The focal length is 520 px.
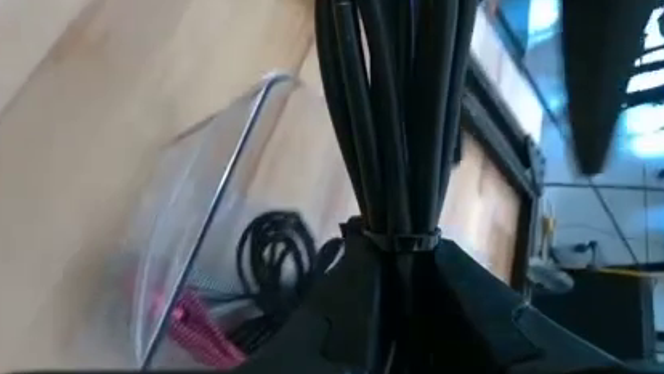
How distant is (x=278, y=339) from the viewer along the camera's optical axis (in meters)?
0.067

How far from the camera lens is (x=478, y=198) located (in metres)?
0.581

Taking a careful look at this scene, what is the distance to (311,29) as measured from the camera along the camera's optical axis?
40.2cm

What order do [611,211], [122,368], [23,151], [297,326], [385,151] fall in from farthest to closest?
[611,211] → [122,368] → [23,151] → [385,151] → [297,326]

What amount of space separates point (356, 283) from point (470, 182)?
0.512m

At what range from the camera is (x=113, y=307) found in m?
0.265

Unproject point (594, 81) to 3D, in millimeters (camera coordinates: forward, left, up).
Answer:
(131, -68, 27)

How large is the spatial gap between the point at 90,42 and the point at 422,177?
237mm

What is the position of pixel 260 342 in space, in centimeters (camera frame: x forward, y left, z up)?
(29.9, 4.0, -8.7)

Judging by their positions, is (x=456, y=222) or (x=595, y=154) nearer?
(x=595, y=154)

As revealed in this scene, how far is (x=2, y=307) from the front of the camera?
0.231m

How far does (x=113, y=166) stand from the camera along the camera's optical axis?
0.900 ft

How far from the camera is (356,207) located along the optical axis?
16.41 inches

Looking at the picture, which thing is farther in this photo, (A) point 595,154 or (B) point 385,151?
(A) point 595,154

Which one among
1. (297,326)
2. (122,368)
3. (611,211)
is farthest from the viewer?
(611,211)

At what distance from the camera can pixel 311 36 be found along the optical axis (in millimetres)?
401

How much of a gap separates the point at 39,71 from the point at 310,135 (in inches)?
7.24

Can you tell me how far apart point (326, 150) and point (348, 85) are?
0.986 ft

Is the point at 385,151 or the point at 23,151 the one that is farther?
the point at 23,151

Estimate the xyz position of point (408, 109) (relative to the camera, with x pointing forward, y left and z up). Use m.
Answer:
(0.098, -0.014, 0.015)

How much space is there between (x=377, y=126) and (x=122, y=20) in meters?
0.240

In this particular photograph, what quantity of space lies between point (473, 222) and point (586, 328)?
2148 millimetres

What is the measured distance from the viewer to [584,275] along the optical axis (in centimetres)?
245.4
